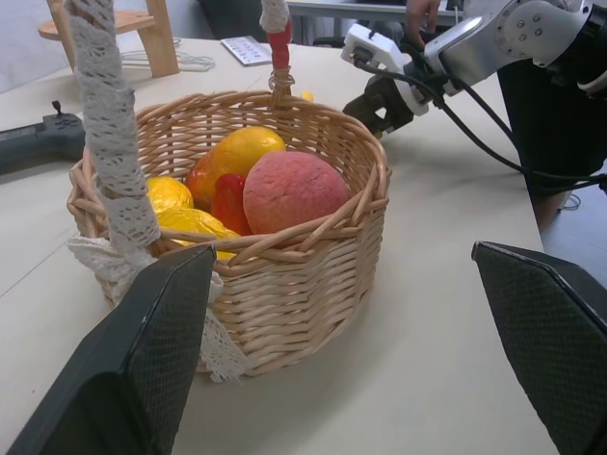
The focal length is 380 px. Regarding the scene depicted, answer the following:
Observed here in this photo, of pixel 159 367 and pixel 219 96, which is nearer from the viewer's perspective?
pixel 159 367

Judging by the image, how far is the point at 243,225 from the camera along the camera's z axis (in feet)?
0.830

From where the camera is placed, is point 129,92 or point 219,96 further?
point 219,96

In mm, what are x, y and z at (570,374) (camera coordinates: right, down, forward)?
(47, 26, 66)

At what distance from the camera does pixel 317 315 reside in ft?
0.675

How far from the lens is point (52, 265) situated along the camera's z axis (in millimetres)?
314

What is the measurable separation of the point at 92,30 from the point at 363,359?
0.219m

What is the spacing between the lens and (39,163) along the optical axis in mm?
445

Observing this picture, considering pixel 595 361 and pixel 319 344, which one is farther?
pixel 319 344

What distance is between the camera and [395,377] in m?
0.233

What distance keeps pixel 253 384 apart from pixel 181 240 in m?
0.111

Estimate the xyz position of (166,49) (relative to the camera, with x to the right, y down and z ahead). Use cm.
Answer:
(-23.7, -30.8, 64.9)

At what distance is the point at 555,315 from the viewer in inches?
2.74

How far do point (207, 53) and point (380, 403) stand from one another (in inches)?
30.81

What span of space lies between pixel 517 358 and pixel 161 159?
277 millimetres

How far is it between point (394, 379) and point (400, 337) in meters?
0.031

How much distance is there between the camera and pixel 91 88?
0.122 m

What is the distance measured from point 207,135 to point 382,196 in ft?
0.559

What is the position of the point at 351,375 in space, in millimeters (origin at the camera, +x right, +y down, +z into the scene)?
(29, 92, 234)

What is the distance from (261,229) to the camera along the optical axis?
0.234m

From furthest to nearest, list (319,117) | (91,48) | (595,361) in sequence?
(319,117) → (91,48) → (595,361)

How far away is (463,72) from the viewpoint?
1.198ft

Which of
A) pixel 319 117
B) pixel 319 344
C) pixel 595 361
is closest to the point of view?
pixel 595 361
